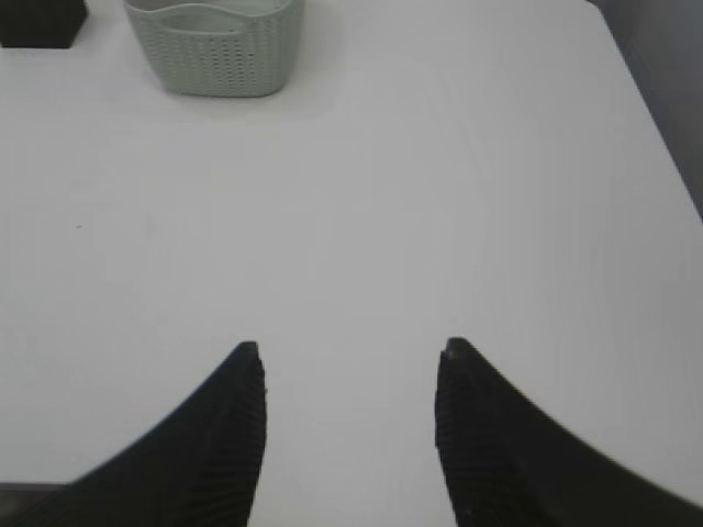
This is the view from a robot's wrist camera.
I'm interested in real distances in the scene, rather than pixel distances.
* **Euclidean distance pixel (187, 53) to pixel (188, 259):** 195mm
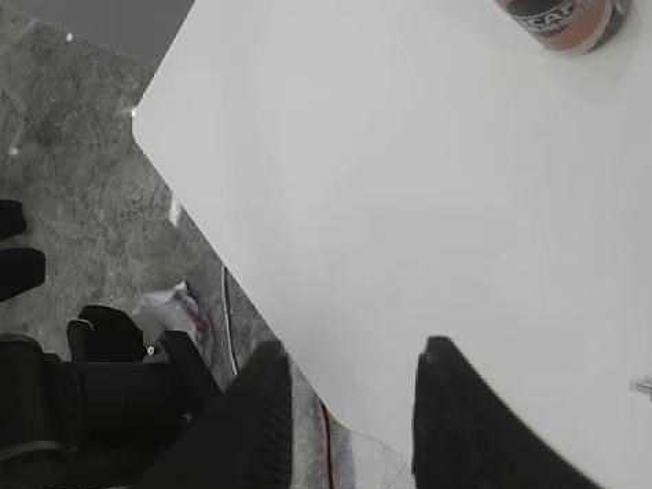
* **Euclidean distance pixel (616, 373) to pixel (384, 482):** 994mm
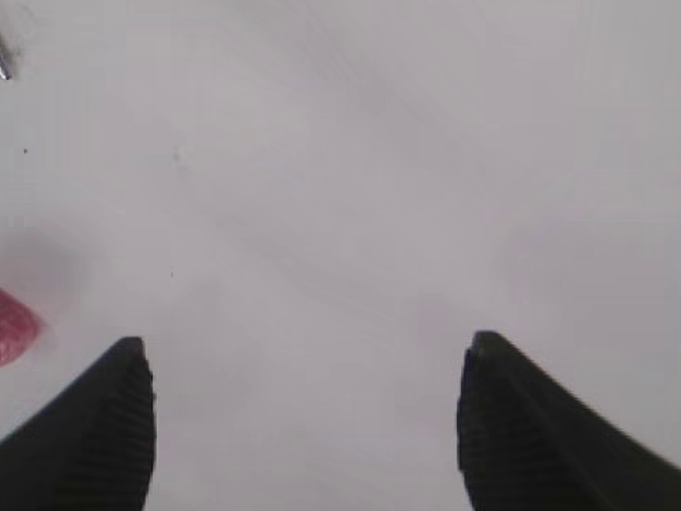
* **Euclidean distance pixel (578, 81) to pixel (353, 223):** 114mm
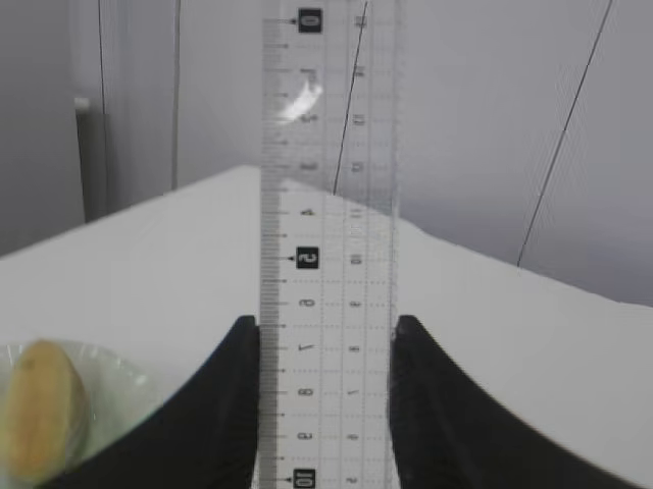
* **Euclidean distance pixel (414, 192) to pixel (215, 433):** 962mm
